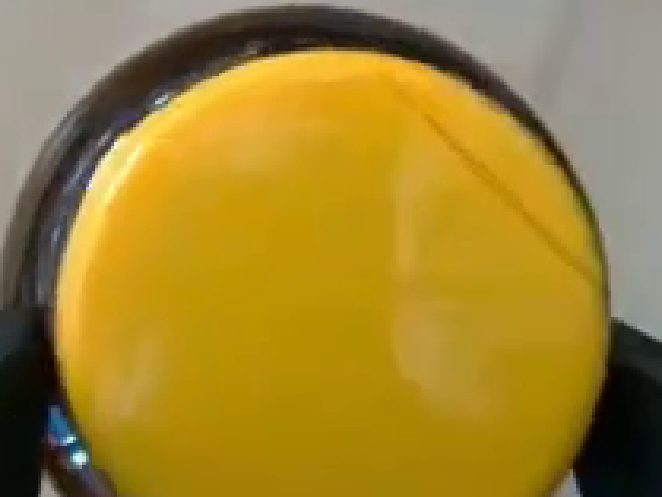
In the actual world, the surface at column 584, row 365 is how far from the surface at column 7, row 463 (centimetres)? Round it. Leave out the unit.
5
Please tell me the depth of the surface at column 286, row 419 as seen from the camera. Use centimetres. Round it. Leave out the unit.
9
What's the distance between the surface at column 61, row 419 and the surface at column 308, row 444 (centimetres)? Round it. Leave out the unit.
2
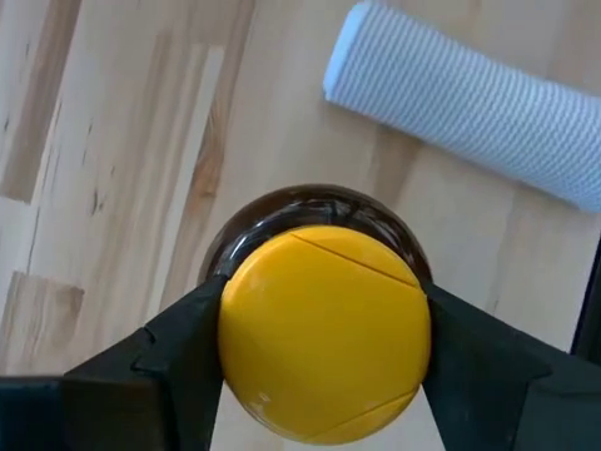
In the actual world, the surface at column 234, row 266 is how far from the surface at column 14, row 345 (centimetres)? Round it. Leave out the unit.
20
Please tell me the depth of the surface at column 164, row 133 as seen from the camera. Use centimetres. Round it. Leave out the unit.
23
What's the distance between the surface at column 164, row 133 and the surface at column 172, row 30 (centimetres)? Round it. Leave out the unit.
6
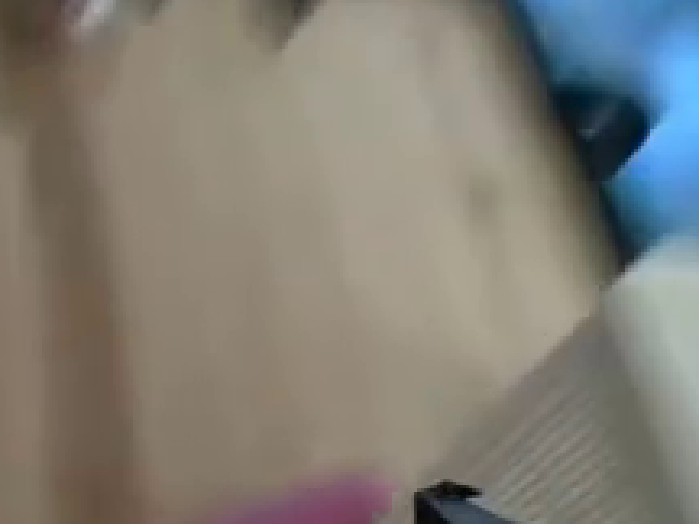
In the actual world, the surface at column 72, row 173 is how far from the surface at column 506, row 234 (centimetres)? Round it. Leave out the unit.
26
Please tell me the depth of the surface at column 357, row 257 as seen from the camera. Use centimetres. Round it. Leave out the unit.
56
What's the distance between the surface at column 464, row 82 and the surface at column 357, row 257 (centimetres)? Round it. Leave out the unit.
20
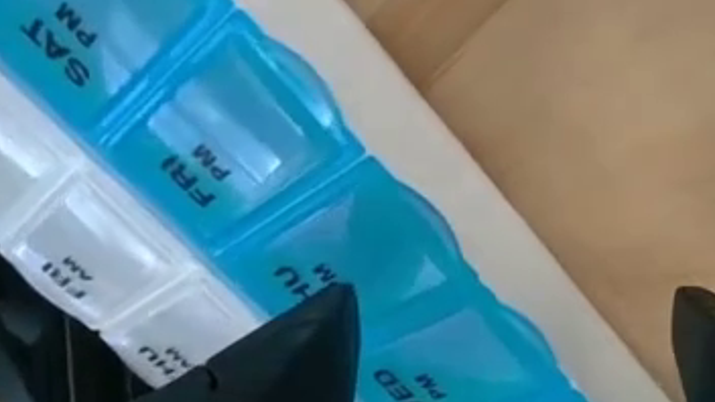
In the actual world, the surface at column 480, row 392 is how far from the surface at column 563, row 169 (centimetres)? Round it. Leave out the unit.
5
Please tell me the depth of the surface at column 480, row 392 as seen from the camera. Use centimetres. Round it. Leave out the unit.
12
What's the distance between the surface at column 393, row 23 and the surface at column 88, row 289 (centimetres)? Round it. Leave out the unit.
8
